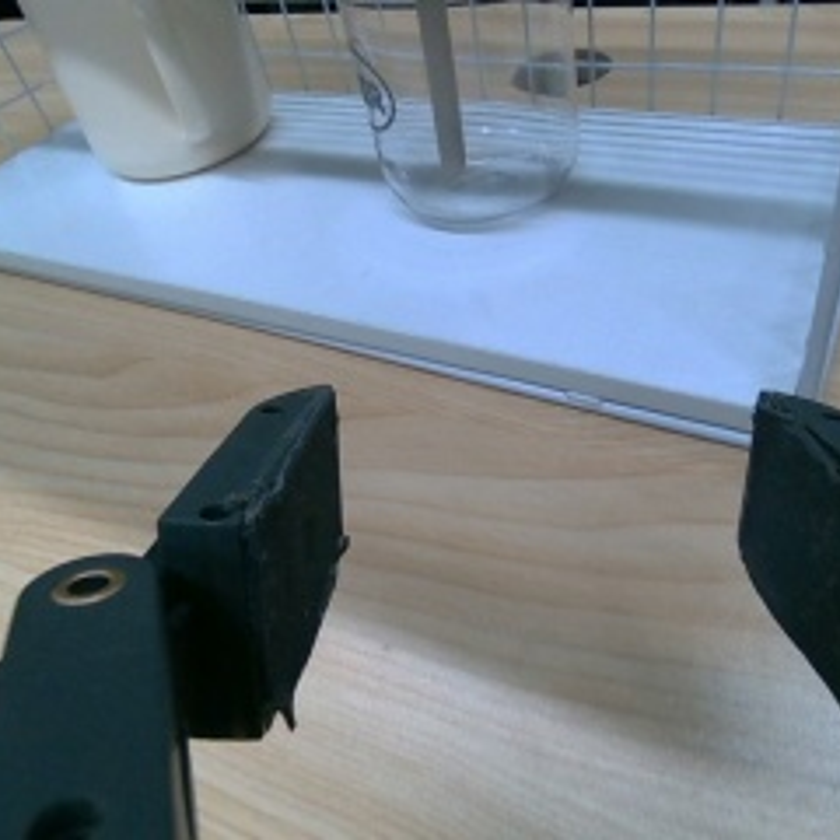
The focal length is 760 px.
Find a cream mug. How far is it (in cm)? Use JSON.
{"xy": [155, 61], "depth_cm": 29.4}
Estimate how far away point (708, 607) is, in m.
0.174
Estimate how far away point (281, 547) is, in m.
0.079
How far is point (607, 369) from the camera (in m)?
0.210
